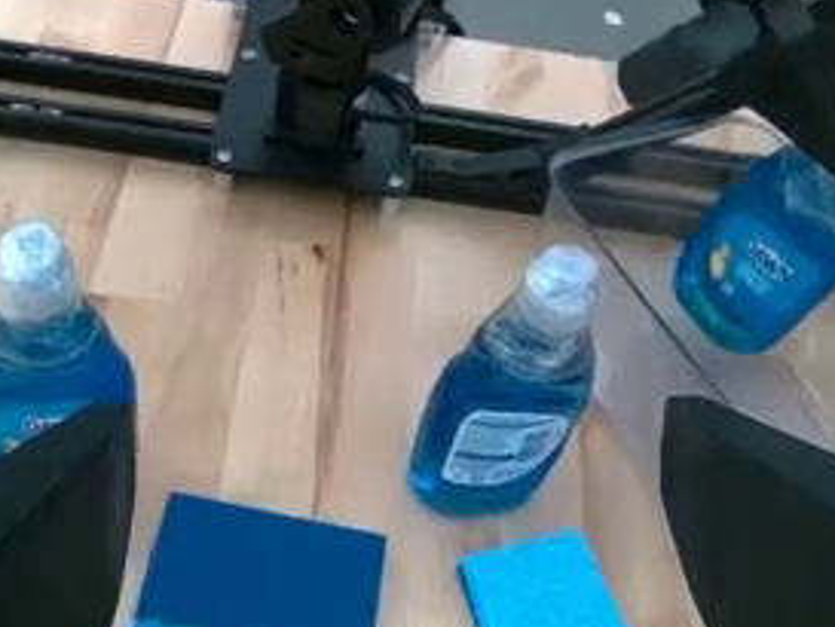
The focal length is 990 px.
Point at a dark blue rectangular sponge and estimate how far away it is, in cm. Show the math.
Position in the image: (264, 579)
Edges: (150, 557), (377, 607)
Size in pixels = √((377 - 150)² + (607 - 557)²) = 232 px
Physical size ≈ 10.4 cm
Distance = focal length · physical size / size in pixels = 990 · 10.4 / 232 = 44.4 cm
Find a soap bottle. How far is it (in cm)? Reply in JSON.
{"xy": [769, 255], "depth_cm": 49.6}
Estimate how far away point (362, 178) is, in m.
0.615
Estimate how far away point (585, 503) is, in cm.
50.4
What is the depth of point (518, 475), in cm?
46.4
